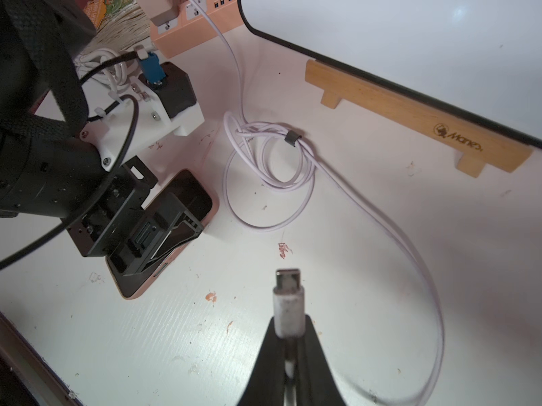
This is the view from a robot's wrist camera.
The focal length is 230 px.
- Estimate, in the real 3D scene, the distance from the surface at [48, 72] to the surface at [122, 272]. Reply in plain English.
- 13cm or so.
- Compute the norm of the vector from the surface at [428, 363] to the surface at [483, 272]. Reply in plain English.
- Approximately 9cm.
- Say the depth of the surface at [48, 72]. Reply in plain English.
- Somewhere near 12cm.
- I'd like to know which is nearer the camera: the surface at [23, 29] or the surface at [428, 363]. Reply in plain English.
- Closer: the surface at [23, 29]
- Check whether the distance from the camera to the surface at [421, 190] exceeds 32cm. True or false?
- False
